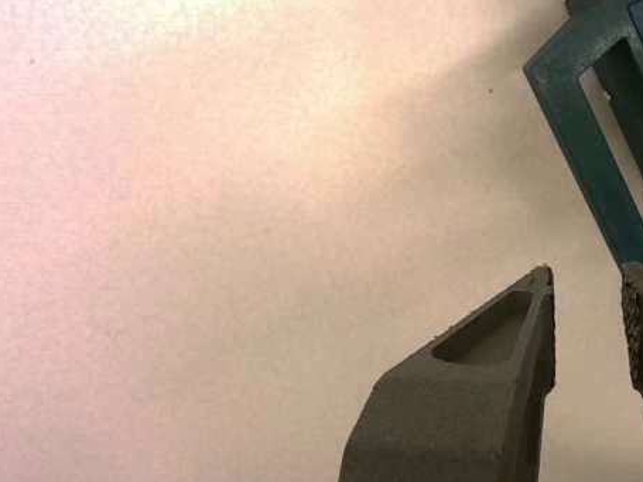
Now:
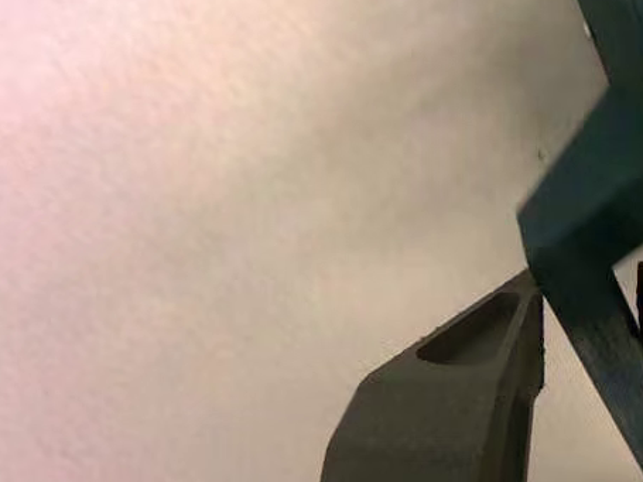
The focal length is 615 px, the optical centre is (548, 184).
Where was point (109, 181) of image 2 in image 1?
[188, 87]
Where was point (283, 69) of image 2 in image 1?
[315, 14]
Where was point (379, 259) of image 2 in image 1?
[366, 164]
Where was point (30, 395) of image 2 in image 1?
[88, 266]
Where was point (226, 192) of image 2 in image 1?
[265, 101]
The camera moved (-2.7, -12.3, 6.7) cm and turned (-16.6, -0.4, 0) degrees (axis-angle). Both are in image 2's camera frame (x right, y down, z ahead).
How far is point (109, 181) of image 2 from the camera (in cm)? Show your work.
Match in image 1: (188, 87)
Lens distortion: small
With the camera's turn undone = (188, 87) rotated by (16.6, 0.4, 0) degrees = (160, -109)
Parallax in y = -109 - 181 = -290 px
Pixels from centre = -109 - 184 = -293 px
Depth = (focal length * move down - pixels from centre * move ahead) / parallax = (615 * (-12.3) - (-293) * 6.7) / (-290) = (-7564.5 - (-1963.1)) / (-290) = -5601.4 / (-290) = 19.3 cm
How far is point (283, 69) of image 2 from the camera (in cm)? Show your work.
Match in image 1: (315, 14)
Lens distortion: small
With the camera's turn undone = (315, 14) rotated by (16.6, 0.4, 0) degrees = (288, -200)
Parallax in y = -200 - 69 = -269 px
Pixels from centre = -200 - 184 = -384 px
Depth = (focal length * move down - pixels from centre * move ahead) / parallax = (615 * (-12.3) - (-384) * 6.7) / (-269) = (-7564.5 - (-2572.8)) / (-269) = -4991.7 / (-269) = 18.6 cm
